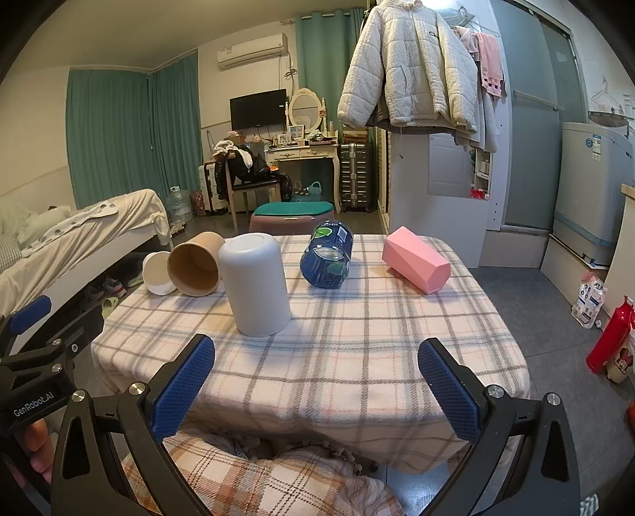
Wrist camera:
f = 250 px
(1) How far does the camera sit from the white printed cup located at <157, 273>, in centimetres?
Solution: Estimated at 33 centimetres.
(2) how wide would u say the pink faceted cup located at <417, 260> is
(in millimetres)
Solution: Maybe 57 millimetres.
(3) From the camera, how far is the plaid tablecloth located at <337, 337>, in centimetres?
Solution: Its depth is about 26 centimetres.
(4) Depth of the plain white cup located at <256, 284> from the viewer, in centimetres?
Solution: Close to 24 centimetres.
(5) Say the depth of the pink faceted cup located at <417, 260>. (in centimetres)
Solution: About 31 centimetres.
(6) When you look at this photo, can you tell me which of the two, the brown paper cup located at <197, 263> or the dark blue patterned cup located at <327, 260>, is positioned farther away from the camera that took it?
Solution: The brown paper cup is further away.
